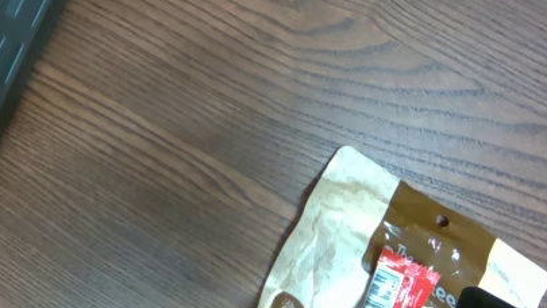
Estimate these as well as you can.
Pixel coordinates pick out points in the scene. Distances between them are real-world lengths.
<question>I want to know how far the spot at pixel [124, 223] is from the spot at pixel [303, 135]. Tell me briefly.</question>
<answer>That's roughly 13.3 cm.</answer>
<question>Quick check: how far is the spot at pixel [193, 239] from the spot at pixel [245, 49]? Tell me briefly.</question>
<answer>13.1 cm</answer>
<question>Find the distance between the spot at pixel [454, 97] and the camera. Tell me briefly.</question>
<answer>The spot at pixel [454, 97] sits about 29.6 cm away.</answer>
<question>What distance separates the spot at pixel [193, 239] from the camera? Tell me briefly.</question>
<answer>Somewhere near 28.9 cm.</answer>
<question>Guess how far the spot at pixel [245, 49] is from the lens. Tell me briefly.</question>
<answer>Close to 28.9 cm.</answer>
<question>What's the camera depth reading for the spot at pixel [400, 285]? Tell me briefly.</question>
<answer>Maybe 26.0 cm.</answer>
